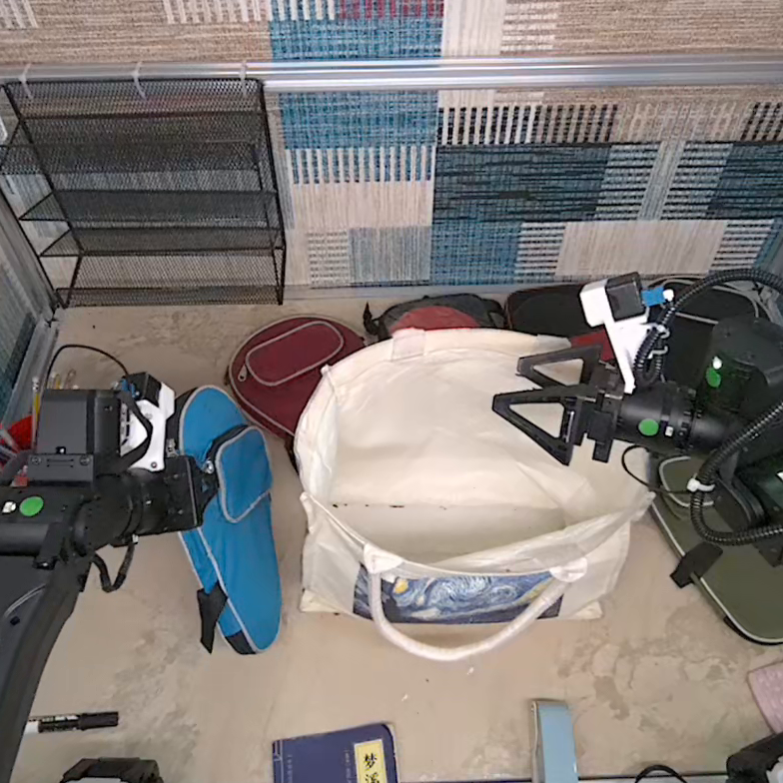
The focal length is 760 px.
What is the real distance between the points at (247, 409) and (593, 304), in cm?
58.0
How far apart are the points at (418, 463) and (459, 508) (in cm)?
7.8
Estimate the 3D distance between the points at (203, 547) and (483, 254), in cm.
69.0
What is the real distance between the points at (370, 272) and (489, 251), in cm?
19.8
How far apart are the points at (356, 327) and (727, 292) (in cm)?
57.3
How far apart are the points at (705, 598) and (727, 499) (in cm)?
39.8
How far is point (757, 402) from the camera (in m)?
0.546
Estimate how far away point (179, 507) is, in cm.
67.5
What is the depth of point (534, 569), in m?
0.676
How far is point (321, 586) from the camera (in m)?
0.830
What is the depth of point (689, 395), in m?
0.619
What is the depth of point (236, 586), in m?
0.788
